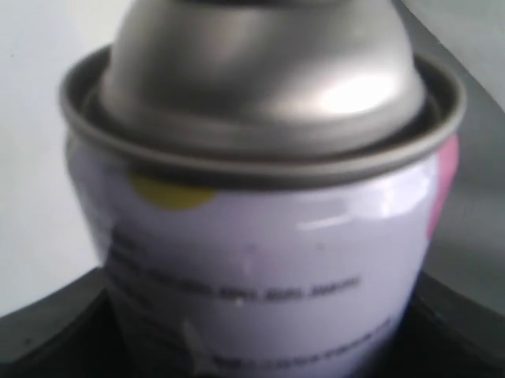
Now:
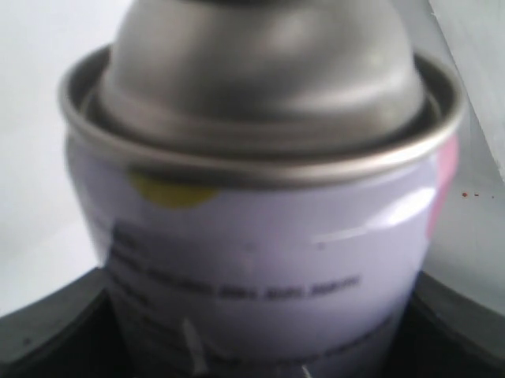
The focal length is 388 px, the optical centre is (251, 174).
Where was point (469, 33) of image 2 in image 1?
[474, 53]
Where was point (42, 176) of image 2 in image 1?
[45, 209]
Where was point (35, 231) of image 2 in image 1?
[42, 247]
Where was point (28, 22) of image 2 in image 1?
[31, 116]
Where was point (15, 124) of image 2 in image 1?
[24, 176]
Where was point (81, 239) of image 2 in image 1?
[78, 254]
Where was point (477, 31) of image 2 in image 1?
[481, 48]
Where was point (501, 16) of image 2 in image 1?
[498, 28]
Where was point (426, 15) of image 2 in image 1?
[428, 48]
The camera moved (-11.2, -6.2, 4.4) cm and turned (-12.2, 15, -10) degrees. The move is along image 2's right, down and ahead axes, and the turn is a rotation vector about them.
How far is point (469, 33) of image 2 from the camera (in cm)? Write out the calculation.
In image 1: (474, 53)
Lens distortion: small
Without the rotation = (474, 53) rotated by (12.2, -15, 10) degrees = (389, 7)
Shift in x = 389 − 469 = -80 px
Pixels from centre = 389 − 251 = 138 px
Depth = (focal length × move right − pixels from centre × move ahead) ÷ shift = (388 × (-11.2) − 138 × 4.4) ÷ (-80) = (-4345.6 − 607.2) ÷ (-80) = -4952.8 ÷ (-80) = 61.9 cm
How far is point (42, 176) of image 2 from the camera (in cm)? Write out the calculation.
In image 1: (45, 209)
Lens distortion: small
Without the rotation = (45, 209) rotated by (12.2, -15, 10) degrees = (-111, 70)
Shift in x = -111 − 42 = -153 px
Pixels from centre = -111 − 251 = -362 px
Depth = (focal length × move right − pixels from centre × move ahead) ÷ shift = (388 × (-11.2) − (-362) × 4.4) ÷ (-153) = (-4345.6 − (-1592.8)) ÷ (-153) = -2752.8 ÷ (-153) = 18.0 cm
